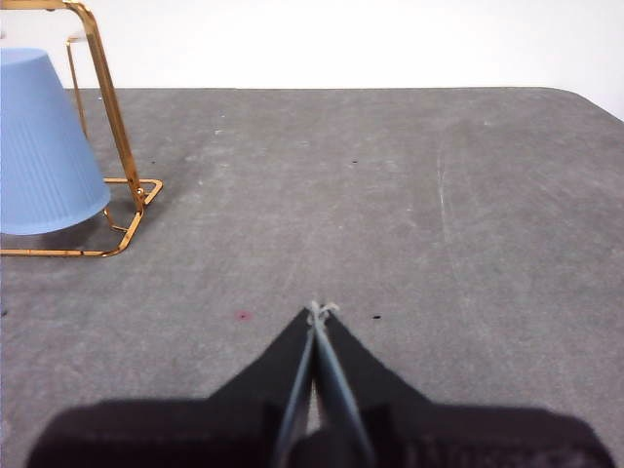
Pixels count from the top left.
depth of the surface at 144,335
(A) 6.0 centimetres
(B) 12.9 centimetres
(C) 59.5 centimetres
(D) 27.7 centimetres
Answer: D
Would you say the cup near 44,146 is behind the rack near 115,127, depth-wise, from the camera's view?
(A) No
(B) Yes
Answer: A
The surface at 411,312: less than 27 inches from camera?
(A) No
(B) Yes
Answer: B
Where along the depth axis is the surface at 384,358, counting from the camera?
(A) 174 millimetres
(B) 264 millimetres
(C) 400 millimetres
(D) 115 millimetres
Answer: B
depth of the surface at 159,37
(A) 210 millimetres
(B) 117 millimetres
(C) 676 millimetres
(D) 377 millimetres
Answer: C
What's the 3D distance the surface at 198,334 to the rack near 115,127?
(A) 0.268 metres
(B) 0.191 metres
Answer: B
